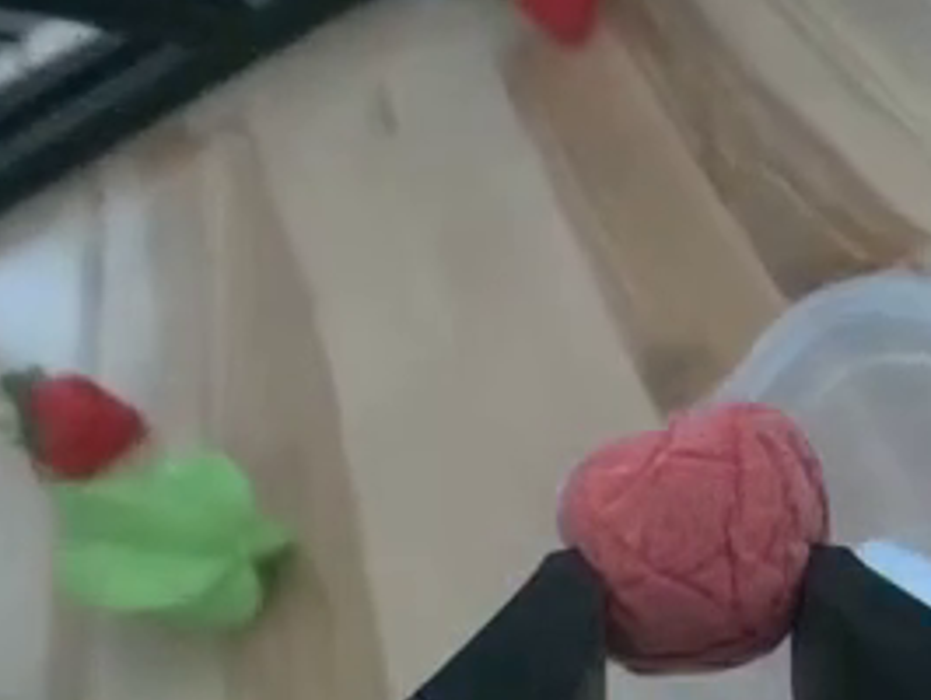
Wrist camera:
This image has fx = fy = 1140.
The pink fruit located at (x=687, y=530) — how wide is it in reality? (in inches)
0.9 inches
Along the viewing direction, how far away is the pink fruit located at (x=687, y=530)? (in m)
0.097 metres
